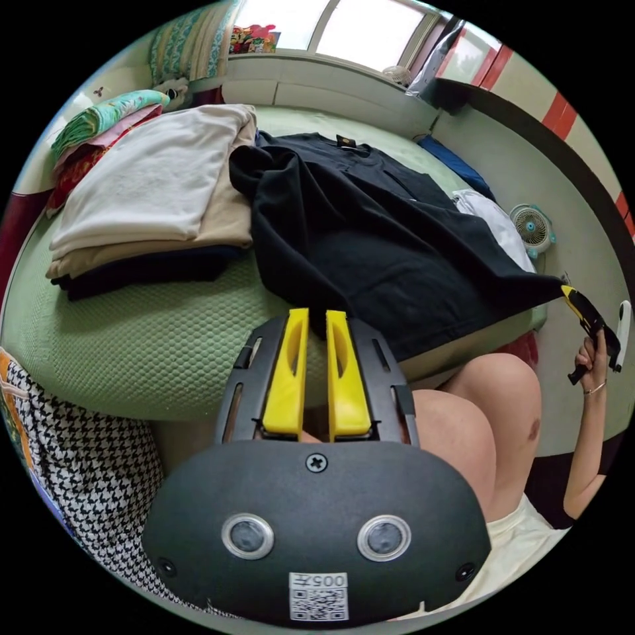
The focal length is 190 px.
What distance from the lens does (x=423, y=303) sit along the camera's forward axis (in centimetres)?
22.5

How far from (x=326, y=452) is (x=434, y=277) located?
0.28 metres

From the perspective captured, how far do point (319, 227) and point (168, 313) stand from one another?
8.25 inches

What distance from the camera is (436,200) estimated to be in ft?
1.18

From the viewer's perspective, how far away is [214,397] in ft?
0.53

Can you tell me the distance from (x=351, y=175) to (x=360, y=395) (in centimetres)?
32.4

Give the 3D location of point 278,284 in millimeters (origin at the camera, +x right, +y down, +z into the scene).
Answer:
(-42, -38, 181)

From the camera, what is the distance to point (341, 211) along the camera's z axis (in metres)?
0.24

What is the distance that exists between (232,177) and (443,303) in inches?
12.56

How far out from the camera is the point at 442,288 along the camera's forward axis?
9.37 inches

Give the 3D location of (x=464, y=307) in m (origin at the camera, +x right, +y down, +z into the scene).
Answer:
(0.227, -0.024, 0.242)

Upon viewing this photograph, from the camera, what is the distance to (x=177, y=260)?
15.6 centimetres

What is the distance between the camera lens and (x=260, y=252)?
0.552 ft

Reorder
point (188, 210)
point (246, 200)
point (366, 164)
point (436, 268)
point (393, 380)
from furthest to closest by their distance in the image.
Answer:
point (366, 164) → point (436, 268) → point (246, 200) → point (188, 210) → point (393, 380)

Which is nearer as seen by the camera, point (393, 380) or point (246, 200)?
point (393, 380)

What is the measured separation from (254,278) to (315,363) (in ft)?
0.37

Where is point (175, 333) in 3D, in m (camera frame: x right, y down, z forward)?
(-0.144, 0.011, 0.153)

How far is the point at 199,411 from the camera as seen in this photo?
162 millimetres

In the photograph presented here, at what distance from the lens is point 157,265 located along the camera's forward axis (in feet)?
0.49

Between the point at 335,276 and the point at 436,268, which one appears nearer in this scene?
the point at 335,276

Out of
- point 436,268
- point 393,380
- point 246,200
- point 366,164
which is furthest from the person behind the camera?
point 366,164

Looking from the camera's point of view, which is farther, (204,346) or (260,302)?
(260,302)

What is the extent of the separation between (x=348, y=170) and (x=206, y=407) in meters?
0.47
